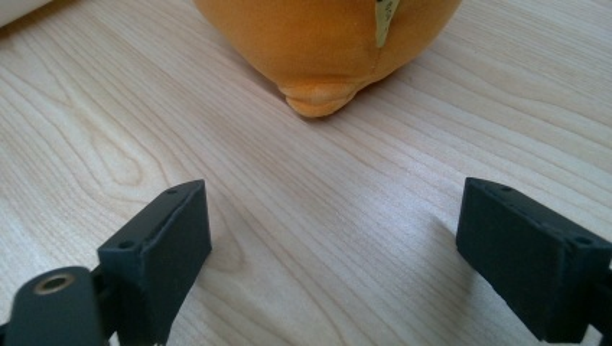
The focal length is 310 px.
<question>How much distance separates the camera from the point at (290, 247) in mm? Digits only.</question>
<answer>100</answer>
<question>Say the depth of the point at (282, 258). [mm] Digits only.</question>
<answer>99</answer>
<question>Quick one: depth of the point at (57, 152) in mm? Digits only.</question>
<answer>118</answer>
<question>Distance from camera: which is greater, the point at (127, 212) or the point at (74, 39)?</question>
<answer>point at (74, 39)</answer>
<question>What's the range from the camera to the point at (217, 19) in mm? Digits only.</question>
<answer>101</answer>
